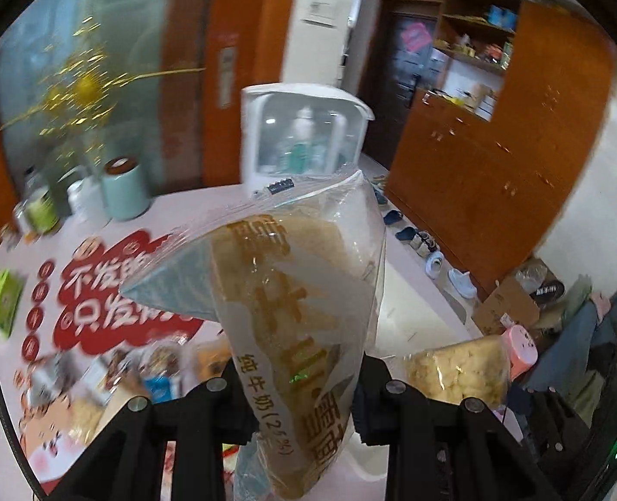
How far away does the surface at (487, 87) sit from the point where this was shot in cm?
132.9 cm
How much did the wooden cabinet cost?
Can't tell from the photo
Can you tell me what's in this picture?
A black gripper holds up a plastic food package over a table scattered with snacks, with a wooden cabinet and shoes on the floor behind it.
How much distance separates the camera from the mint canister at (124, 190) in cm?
49.5 cm
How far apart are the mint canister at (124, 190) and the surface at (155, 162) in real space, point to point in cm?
16.8 cm
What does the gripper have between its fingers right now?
A clear plastic food package
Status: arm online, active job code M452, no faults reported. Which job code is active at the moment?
The active job code is M452.
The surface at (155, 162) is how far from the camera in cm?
62.4 cm
